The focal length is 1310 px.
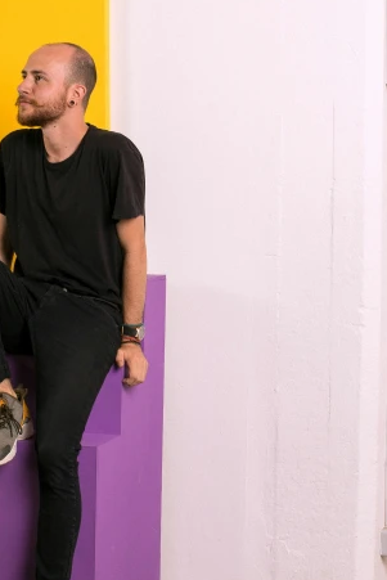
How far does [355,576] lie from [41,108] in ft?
5.21

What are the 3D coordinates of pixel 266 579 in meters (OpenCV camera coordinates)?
(0.21, 0.84, 3.83)

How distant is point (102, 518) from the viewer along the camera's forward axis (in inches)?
133

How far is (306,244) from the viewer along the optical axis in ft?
12.4

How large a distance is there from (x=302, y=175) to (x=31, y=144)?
30.7 inches

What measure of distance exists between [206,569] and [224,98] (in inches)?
54.9

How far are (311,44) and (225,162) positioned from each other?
419mm

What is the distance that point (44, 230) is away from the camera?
3582mm

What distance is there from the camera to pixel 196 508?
3.91m

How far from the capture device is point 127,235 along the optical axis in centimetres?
354

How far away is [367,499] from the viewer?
376 cm

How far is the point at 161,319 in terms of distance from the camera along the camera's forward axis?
3830 mm

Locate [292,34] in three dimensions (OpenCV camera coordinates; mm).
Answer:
(283, -733, 3754)

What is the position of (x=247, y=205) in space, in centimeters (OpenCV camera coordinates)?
(16, -25, 382)

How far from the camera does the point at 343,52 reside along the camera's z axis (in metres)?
3.71

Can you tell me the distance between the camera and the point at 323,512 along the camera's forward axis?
3.78 m

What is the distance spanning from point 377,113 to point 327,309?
1.87 feet

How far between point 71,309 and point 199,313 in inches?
20.5
